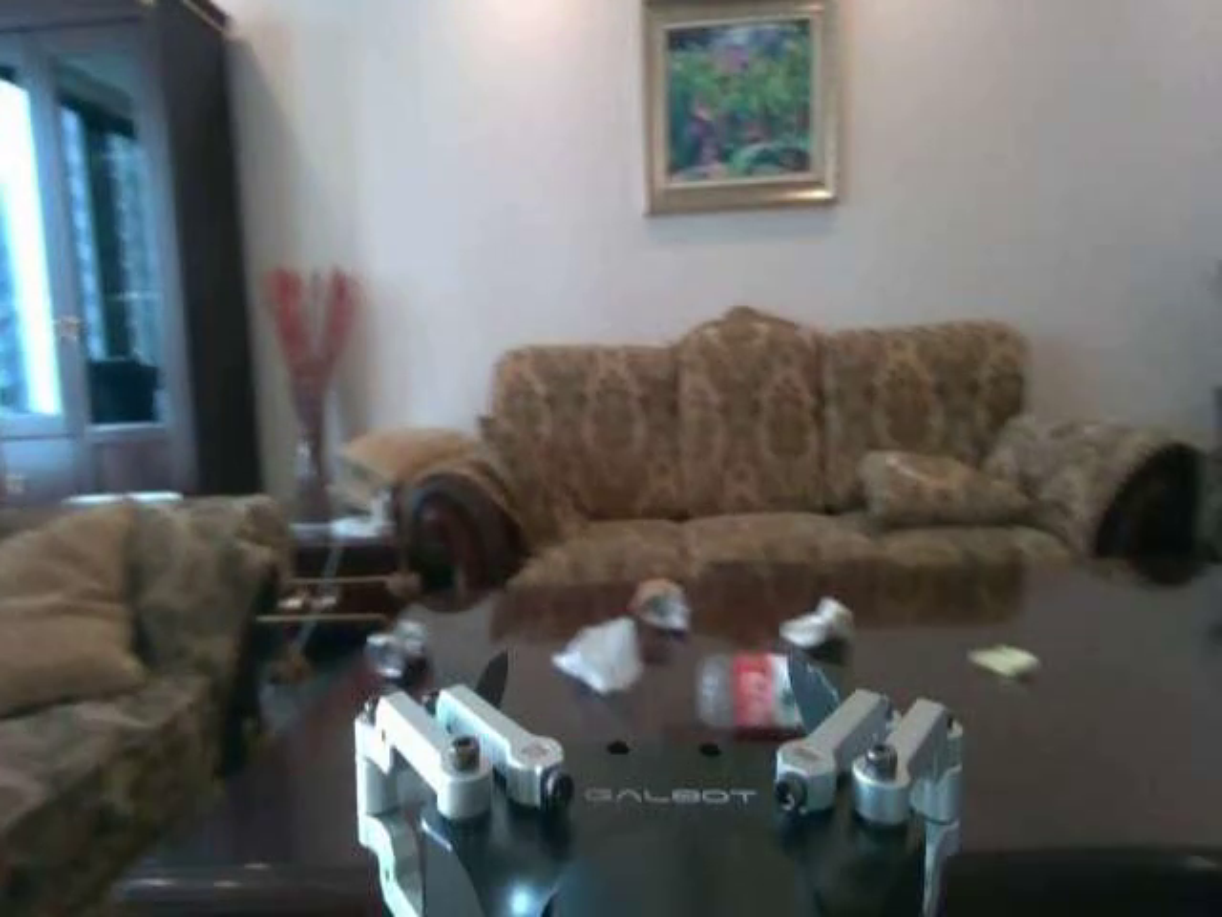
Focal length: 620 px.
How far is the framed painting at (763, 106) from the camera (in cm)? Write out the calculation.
Real size ≈ 77.0 cm
Edge pixels: (646, 106), (835, 106)
Size in pixels = 835 - 646 = 189 px
Depth = focal length · real size / size in pixels = 620 · 77.0 / 189 = 252.6 cm
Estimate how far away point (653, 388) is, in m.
2.395
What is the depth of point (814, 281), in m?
2.595
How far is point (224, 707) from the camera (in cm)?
127.3
